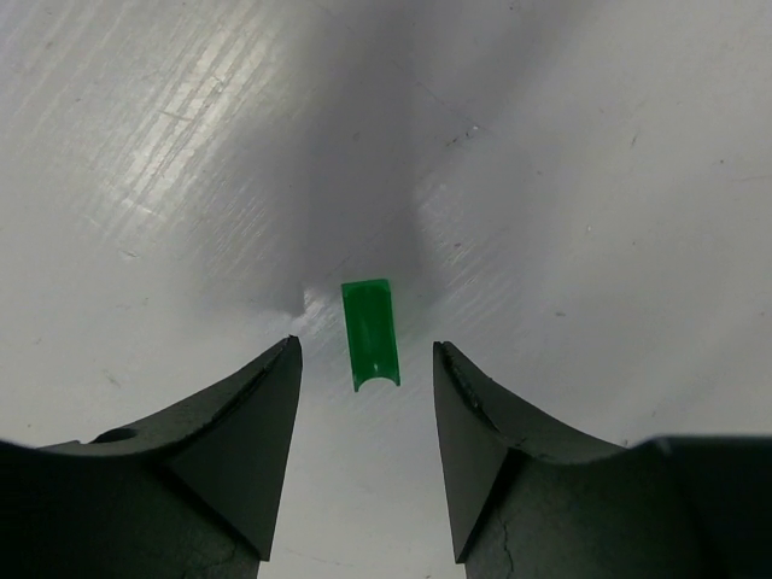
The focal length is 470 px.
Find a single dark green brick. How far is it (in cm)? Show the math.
Pixel: (369, 332)
Edge pixels: (365, 282), (377, 377)
Apparent size = √((377 - 365)² + (377 - 282)²) = 96 px
Real size ≈ 3.3 cm
Depth = focal length × real size / apparent size = 470 × 3.3 / 96 = 16.2 cm
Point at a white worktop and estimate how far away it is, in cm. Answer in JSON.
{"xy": [580, 181], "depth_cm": 15.3}
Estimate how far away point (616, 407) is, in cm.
20.2
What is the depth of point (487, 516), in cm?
7.8
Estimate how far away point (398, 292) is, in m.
0.163
